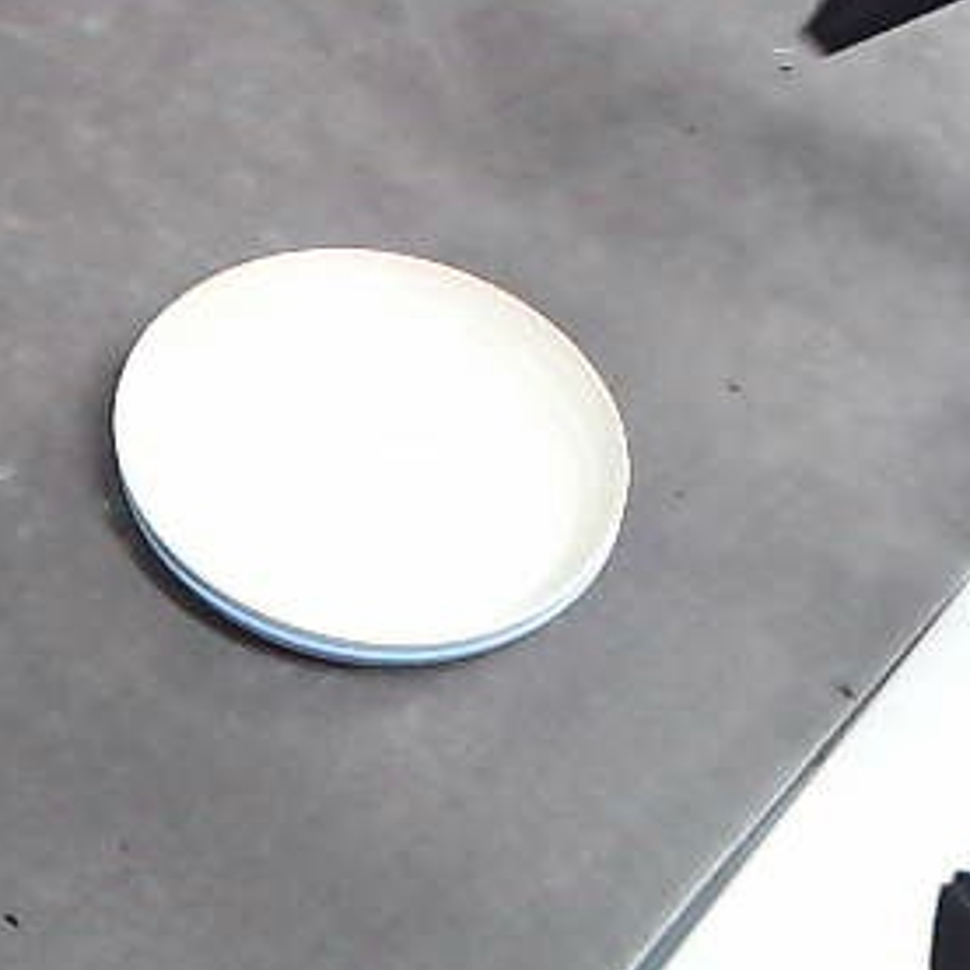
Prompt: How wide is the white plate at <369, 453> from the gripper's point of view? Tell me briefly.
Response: 20.2 cm wide.

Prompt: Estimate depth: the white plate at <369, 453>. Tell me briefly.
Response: 64.1 cm, roughly.

